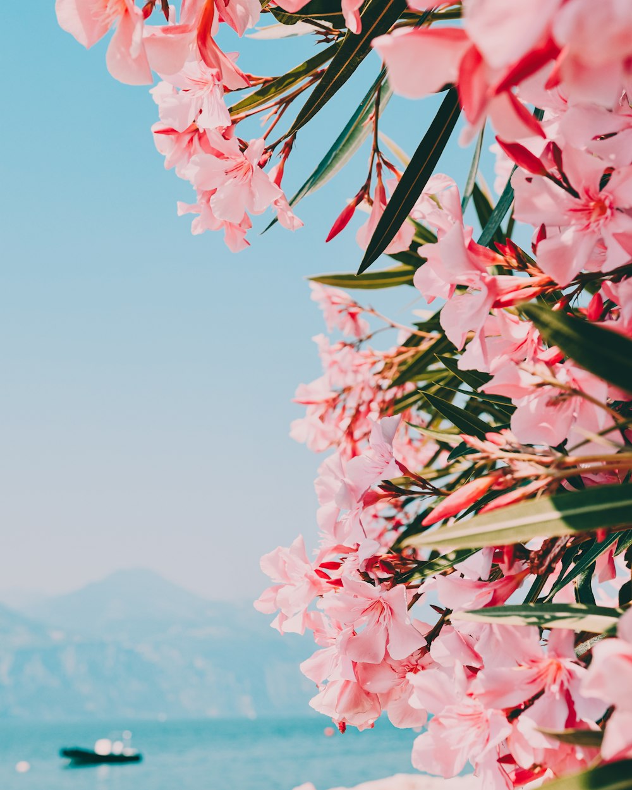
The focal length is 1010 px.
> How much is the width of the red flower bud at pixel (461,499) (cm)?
0.7 centimeters
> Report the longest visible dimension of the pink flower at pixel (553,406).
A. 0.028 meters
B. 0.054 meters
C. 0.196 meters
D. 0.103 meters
B. 0.054 meters
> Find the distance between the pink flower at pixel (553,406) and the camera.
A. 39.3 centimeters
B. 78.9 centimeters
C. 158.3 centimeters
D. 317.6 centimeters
A. 39.3 centimeters
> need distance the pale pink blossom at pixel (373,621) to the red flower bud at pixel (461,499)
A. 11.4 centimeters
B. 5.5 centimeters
A. 11.4 centimeters
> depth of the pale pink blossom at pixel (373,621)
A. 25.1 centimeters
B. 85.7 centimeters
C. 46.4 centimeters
C. 46.4 centimeters
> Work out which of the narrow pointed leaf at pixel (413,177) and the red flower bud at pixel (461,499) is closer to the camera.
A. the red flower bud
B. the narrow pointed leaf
A. the red flower bud
